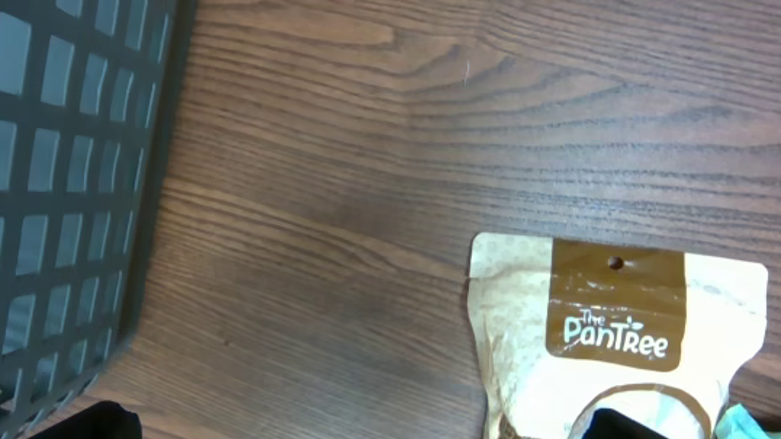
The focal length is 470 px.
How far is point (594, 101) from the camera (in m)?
0.260
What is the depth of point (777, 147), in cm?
24.6
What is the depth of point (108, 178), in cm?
23.9
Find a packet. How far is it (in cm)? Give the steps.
Position in the image: (620, 327)
Edge pixels: (482, 378), (728, 393)
Size in the image = √((728 - 482)² + (393 - 378)²) = 246 px
Real size ≈ 13.2 cm
Depth = focal length × real size / size in the image = 470 × 13.2 / 246 = 25.2 cm
